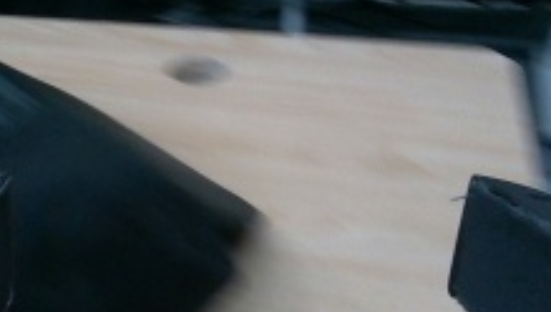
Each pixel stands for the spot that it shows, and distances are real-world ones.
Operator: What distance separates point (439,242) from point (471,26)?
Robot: Approximately 184.0 centimetres.
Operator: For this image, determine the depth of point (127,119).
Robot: Roughly 41.7 centimetres.
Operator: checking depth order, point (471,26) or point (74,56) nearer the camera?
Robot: point (74,56)
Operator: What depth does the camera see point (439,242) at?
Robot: Roughly 31.8 centimetres.
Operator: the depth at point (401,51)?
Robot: Roughly 51.2 centimetres.
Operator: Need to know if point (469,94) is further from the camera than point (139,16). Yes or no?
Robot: no
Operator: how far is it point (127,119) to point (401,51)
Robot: Roughly 25.1 centimetres in a straight line.
